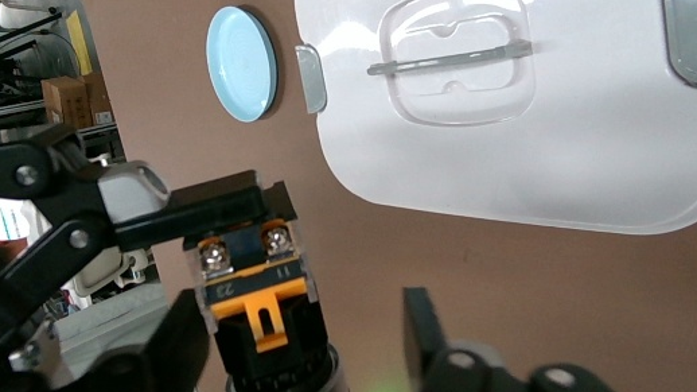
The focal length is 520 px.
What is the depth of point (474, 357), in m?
0.11
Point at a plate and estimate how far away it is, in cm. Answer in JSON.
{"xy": [242, 63], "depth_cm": 84.9}
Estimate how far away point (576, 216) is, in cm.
33.4
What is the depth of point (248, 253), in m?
0.17
